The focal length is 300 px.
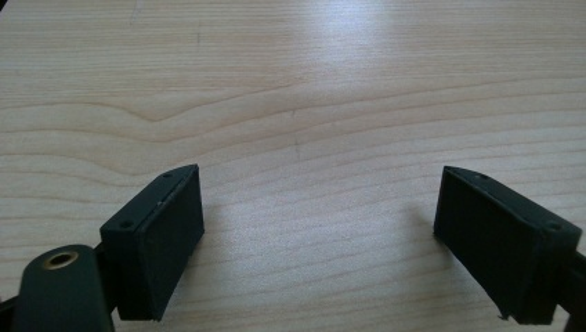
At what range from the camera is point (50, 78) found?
0.143m

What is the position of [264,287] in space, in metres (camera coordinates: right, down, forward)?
(-0.009, 0.041, 0.102)

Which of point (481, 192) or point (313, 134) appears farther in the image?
point (313, 134)

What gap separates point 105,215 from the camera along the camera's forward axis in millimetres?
113

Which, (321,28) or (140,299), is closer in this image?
(140,299)

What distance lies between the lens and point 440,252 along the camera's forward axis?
0.356 ft

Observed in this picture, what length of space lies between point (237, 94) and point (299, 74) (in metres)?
0.032

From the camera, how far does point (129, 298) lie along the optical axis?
63 mm

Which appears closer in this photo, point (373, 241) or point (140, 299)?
point (140, 299)

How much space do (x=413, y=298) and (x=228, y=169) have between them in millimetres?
83

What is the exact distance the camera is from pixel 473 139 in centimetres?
12.9

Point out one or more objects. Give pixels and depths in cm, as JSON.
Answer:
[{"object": "table", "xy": [311, 83], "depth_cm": 14.4}]

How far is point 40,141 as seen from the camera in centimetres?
12.6

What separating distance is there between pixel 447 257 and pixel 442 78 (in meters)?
0.088

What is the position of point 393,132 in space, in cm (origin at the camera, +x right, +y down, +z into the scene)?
(4.5, -1.5, 13.1)

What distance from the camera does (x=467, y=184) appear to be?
0.253 ft

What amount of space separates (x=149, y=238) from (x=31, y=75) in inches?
5.43

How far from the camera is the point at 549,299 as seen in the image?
0.060 meters
